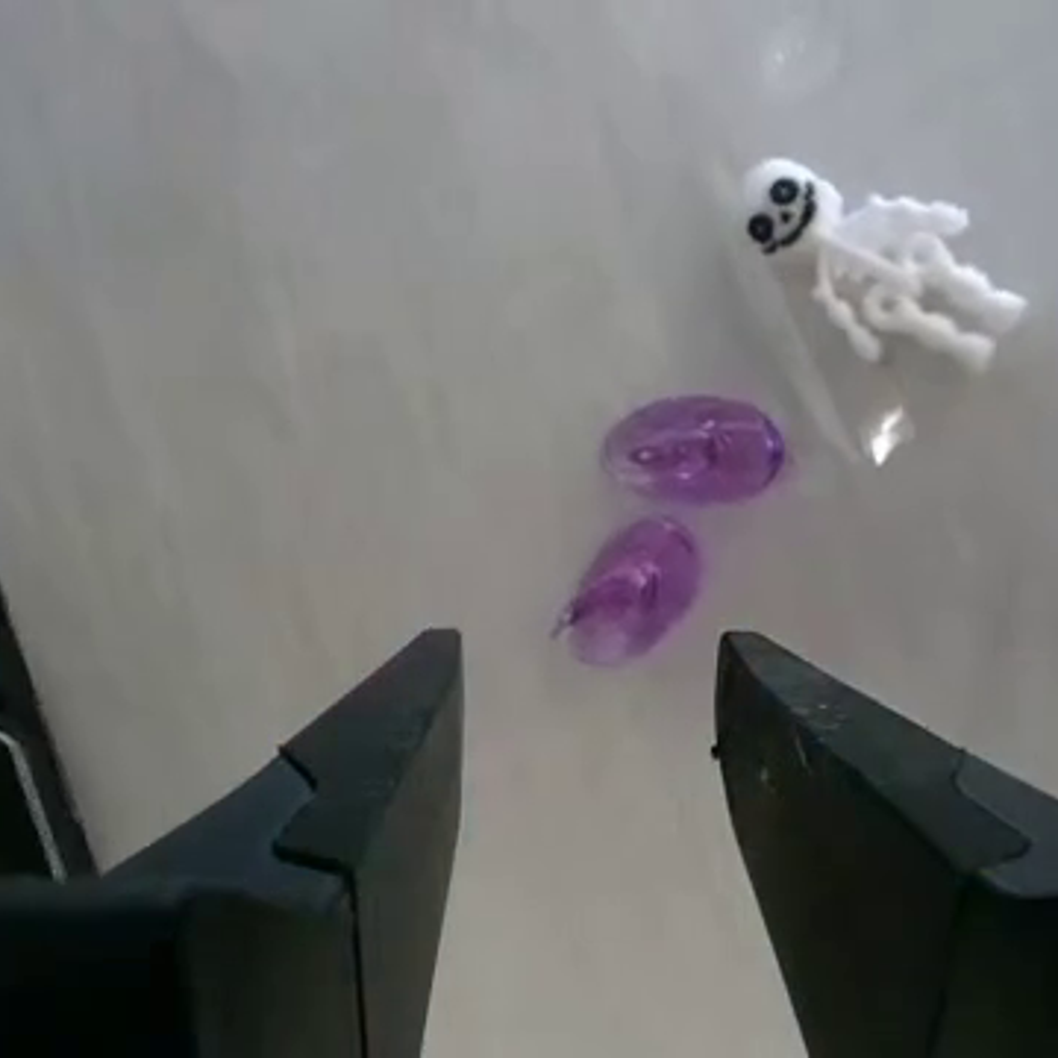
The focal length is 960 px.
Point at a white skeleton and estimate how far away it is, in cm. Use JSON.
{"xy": [874, 248], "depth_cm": 10.8}
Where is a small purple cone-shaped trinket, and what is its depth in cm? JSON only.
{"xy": [639, 583], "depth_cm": 13.2}
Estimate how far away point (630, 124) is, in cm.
12.9
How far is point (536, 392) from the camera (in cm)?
13.8
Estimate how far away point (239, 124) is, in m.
0.160
